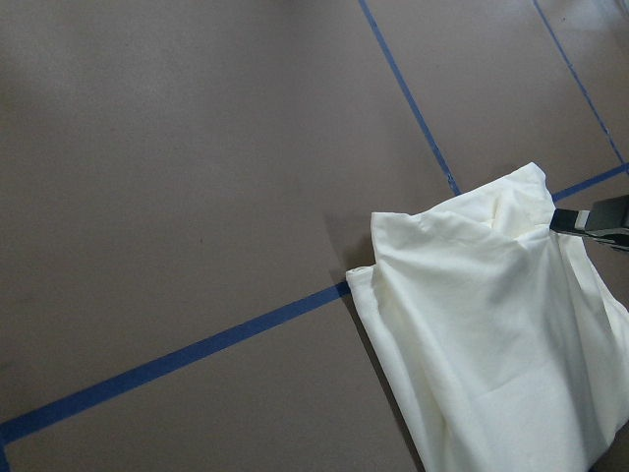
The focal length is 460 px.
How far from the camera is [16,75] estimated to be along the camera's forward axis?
0.901ft

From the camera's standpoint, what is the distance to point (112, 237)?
10.65 inches

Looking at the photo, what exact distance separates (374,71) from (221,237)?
0.252m

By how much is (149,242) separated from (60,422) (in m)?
0.107

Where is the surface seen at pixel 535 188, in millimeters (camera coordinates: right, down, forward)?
(237, -54, 493)

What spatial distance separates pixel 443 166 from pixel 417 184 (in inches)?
1.94

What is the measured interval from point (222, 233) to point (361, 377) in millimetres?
139

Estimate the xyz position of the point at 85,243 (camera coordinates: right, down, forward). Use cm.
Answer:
(-13.1, 0.3, 26.2)

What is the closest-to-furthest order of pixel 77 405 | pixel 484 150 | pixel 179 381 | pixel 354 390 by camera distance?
pixel 77 405
pixel 179 381
pixel 354 390
pixel 484 150

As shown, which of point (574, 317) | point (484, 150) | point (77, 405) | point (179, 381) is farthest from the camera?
point (484, 150)

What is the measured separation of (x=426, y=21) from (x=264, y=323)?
421 millimetres

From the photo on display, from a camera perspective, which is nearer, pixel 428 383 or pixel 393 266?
pixel 428 383

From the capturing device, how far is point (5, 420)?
0.216 meters

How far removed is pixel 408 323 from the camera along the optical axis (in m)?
0.341

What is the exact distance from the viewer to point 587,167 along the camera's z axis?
613 millimetres

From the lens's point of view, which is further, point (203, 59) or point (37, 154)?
point (203, 59)

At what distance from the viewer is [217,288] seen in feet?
0.957

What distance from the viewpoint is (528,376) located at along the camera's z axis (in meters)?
0.389

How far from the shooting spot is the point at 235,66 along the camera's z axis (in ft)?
1.192

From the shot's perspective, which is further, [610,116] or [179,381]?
[610,116]

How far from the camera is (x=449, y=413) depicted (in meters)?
0.325

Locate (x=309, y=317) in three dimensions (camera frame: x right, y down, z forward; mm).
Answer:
(-4, 55, 318)

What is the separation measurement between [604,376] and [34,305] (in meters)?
0.473
